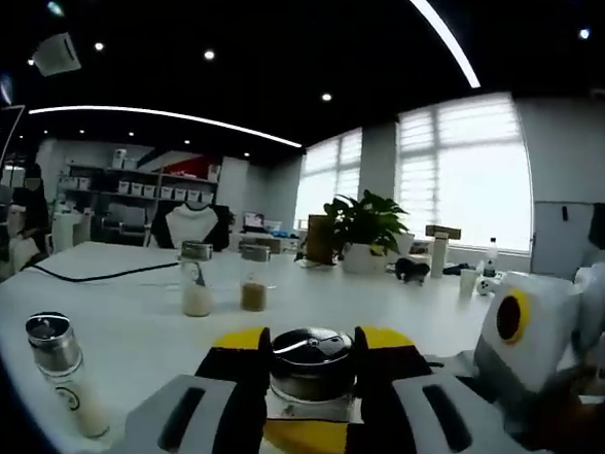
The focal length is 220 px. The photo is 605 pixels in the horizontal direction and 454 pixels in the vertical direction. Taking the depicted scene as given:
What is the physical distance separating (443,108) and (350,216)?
2353mm

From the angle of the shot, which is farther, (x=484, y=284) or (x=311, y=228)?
(x=311, y=228)

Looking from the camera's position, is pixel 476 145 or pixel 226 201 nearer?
pixel 476 145

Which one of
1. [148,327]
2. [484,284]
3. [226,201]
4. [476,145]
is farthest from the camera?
[226,201]

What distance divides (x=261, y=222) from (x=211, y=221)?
7.667 feet

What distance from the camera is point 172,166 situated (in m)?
4.38

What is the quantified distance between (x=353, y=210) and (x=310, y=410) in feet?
2.90

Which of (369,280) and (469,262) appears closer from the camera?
(369,280)

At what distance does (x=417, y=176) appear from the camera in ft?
7.65

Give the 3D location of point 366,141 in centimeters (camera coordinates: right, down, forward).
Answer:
(96.1, -130.4, 300.7)

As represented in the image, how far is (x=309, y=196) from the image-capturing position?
4216 millimetres

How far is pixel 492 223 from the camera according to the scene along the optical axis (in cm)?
152.3

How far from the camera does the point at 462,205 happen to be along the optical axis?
6.007ft

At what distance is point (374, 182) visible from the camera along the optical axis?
283.9 cm

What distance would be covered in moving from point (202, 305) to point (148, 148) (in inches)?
220.10

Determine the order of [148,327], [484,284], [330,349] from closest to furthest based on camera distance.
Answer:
[330,349] → [148,327] → [484,284]

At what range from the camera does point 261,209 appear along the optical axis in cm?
548.8

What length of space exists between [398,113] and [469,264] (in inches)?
87.03

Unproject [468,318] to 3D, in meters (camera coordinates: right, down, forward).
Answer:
(0.375, 0.207, 0.351)

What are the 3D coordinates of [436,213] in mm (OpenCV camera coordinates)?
(1495, -159, 2085)

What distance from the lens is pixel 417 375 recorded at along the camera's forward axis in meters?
0.05

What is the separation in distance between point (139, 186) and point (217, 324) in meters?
5.07

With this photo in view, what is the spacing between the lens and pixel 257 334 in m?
0.09
